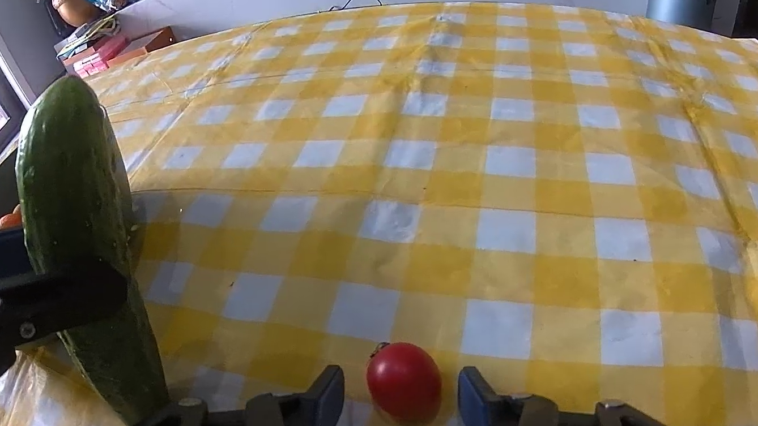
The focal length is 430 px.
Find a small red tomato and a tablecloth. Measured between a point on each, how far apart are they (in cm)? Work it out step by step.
Small red tomato: at (404, 384), depth ≈ 15.6 cm
Tablecloth: at (522, 177), depth ≈ 23.3 cm
Offset in the image plane ≈ 11.8 cm
Depth offset = 23.3 - 15.6 = 7.7 cm
Straight-line distance = sqrt(offset in the image plane^2 + depth offset^2) = sqrt(11.8^2 + 7.7^2) = 14.1 cm
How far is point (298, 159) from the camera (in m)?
0.271
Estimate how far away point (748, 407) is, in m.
0.137
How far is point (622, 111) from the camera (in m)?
0.260
